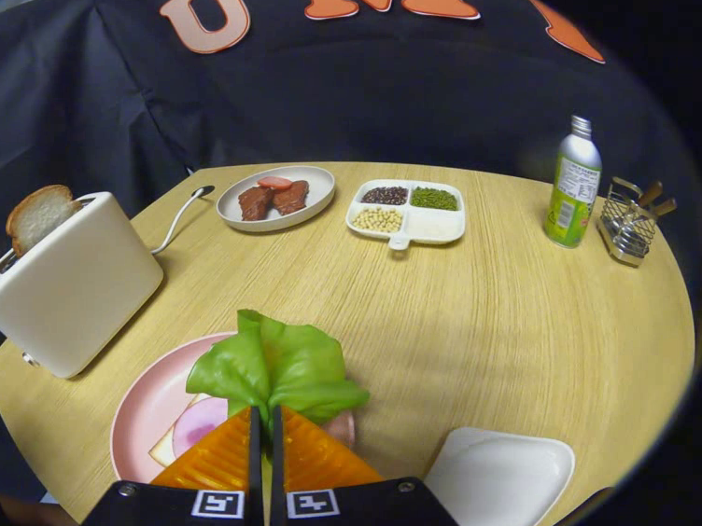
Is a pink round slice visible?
yes
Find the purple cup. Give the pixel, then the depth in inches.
I'd need a view that shows the purple cup, and this one doesn't.
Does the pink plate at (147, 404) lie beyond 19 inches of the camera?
no
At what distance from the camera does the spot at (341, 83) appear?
That's 22.8 inches.
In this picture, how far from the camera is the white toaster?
That's 8.6 inches.
